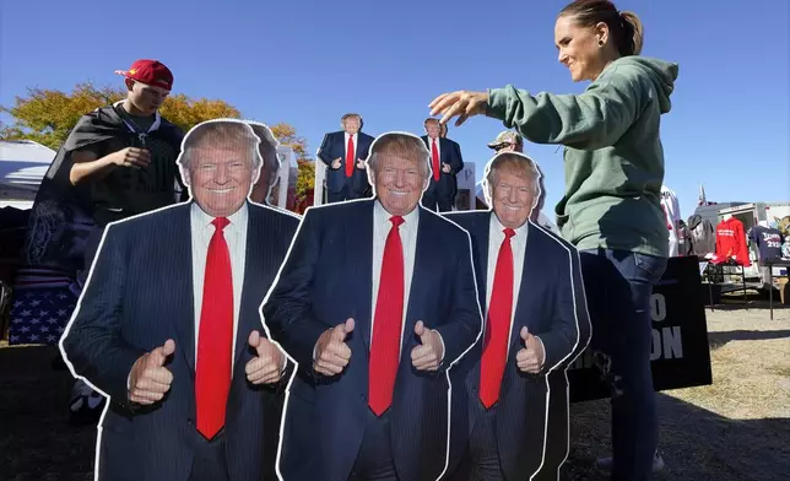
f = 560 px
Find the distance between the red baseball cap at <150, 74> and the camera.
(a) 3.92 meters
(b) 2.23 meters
(b)
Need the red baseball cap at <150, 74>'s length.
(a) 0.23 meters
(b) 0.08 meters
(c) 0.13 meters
(a)
